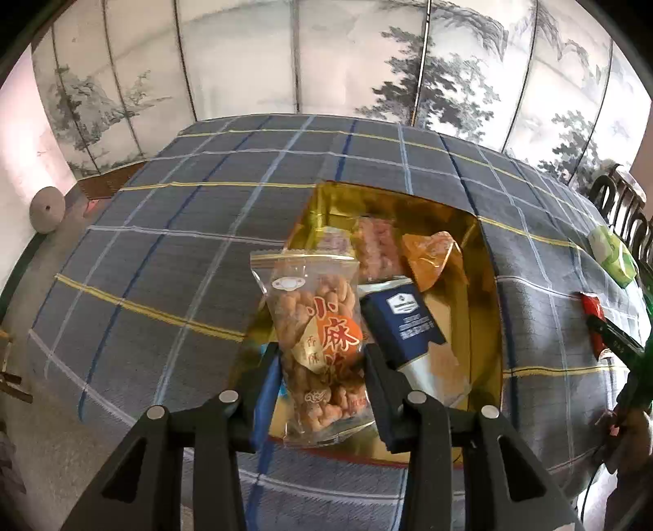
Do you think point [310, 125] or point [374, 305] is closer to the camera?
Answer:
point [374, 305]
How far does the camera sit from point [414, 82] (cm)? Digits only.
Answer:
68.5
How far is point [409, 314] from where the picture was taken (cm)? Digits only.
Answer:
18.3
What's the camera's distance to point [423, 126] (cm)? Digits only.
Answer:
82.8
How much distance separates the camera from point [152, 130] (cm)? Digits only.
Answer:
92.9
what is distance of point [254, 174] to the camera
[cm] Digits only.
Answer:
34.5
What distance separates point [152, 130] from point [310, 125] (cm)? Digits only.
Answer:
110.2
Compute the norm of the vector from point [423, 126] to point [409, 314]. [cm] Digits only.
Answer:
99.6
